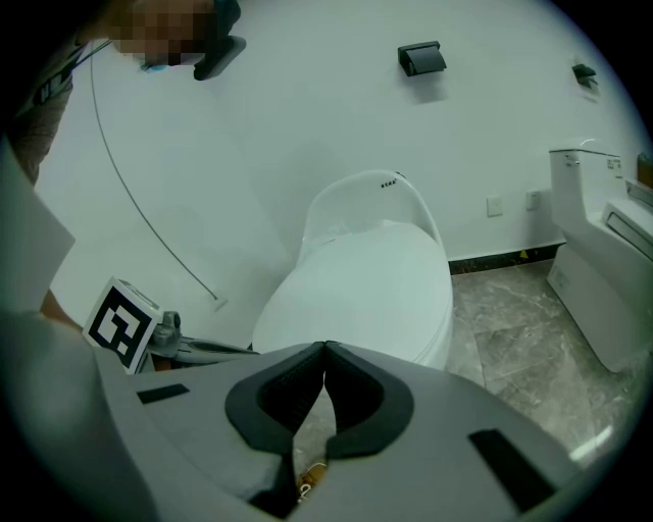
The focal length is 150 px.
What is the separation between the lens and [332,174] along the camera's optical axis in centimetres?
77.9

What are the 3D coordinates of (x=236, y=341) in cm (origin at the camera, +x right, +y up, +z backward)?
(-49.0, -44.7, -71.1)

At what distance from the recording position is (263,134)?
0.798 metres

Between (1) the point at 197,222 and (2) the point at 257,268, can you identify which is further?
(2) the point at 257,268

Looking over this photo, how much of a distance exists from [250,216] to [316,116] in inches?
26.69

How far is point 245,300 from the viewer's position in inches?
31.15

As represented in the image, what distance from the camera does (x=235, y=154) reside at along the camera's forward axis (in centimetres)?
74.7

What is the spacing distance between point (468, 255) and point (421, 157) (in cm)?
56.3

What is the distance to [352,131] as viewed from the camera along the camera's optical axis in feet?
2.071

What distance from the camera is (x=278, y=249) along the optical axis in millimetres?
1029

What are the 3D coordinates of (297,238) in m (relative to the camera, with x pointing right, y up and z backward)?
(-0.203, 0.148, -1.063)

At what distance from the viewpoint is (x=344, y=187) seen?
0.526m

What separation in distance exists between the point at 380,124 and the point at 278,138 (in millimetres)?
601

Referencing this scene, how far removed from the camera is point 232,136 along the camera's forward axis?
0.717m

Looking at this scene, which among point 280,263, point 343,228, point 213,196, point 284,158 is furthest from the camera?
point 280,263

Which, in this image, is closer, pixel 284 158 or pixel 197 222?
pixel 197 222

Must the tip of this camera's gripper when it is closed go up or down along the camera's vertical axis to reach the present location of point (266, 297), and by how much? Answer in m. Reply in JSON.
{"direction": "down", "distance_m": 0.188}

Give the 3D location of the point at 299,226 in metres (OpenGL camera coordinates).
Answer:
(-0.181, 0.217, -1.015)

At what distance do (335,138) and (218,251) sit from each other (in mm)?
829

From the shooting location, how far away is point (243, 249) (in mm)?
801

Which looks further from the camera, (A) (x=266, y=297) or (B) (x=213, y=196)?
(A) (x=266, y=297)

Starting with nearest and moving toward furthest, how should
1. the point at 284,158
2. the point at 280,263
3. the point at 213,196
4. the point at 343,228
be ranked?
the point at 343,228 < the point at 213,196 < the point at 284,158 < the point at 280,263

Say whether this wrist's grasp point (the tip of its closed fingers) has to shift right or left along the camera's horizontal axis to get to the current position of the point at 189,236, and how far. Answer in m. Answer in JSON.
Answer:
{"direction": "left", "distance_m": 0.607}

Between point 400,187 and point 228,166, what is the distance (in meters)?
0.894

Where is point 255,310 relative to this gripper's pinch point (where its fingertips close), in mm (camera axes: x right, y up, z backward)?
(-411, -251, -733)

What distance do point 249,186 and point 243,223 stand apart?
0.251m

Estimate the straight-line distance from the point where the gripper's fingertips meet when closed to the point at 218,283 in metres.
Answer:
0.775
